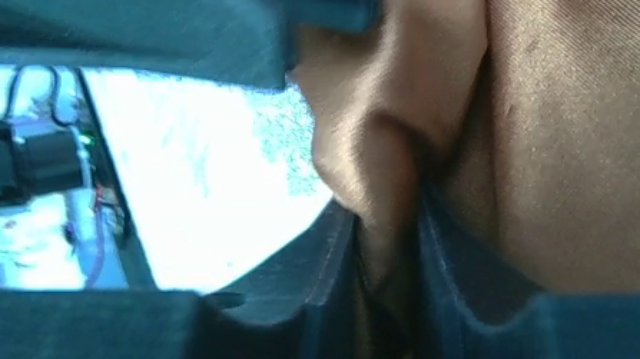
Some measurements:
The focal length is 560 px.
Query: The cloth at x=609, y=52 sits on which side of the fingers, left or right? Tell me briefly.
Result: From the hand's current position, the cloth at x=609, y=52 is to the right.
